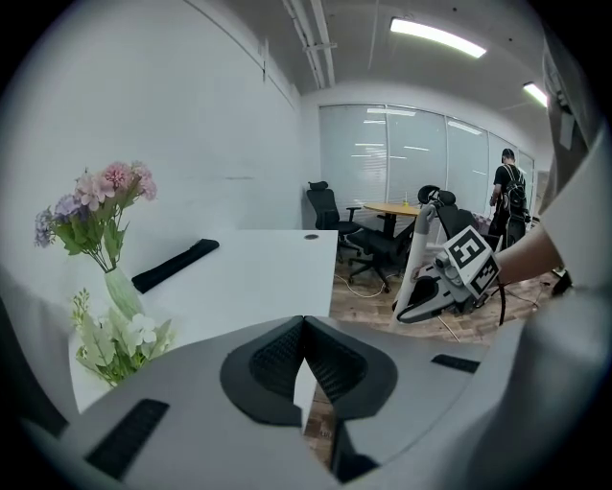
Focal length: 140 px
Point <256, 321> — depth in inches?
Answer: 9.2 inches
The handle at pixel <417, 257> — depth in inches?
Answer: 7.5 inches
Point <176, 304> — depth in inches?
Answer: 10.1 inches
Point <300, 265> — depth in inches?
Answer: 16.6 inches
